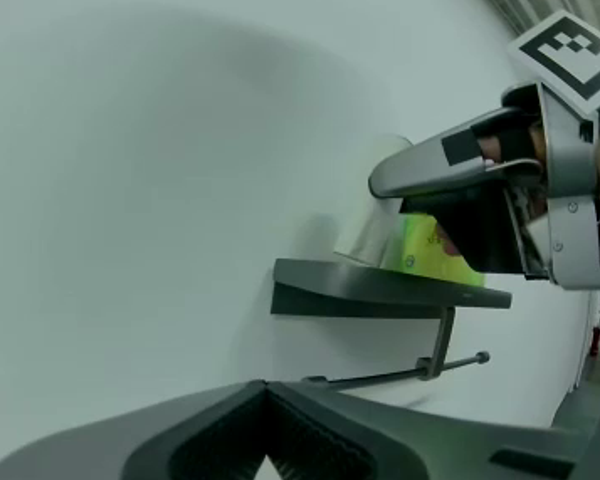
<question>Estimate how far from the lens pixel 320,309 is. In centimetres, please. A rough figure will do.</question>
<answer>Its depth is about 24 centimetres.</answer>
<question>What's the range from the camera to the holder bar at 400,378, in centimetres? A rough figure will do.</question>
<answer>The holder bar at 400,378 sits about 20 centimetres away.</answer>
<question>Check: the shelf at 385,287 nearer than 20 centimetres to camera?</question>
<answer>Yes.</answer>
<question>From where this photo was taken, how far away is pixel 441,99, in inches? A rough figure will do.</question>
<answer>Roughly 15 inches from the viewpoint.</answer>
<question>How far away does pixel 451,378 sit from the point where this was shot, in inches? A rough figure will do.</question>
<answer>Approximately 14 inches.</answer>
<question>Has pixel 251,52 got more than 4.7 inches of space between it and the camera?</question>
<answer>Yes.</answer>
